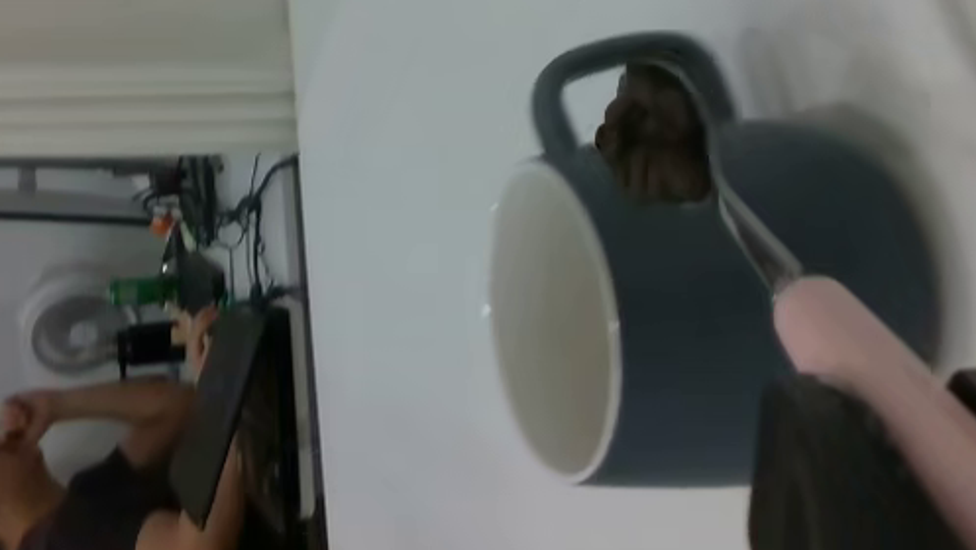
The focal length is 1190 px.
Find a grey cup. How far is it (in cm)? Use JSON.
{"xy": [704, 283], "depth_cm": 26.2}
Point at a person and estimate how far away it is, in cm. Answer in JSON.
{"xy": [38, 497], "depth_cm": 210.3}
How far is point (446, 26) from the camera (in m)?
0.599
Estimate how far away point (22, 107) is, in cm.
92.8
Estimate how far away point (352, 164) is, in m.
0.787
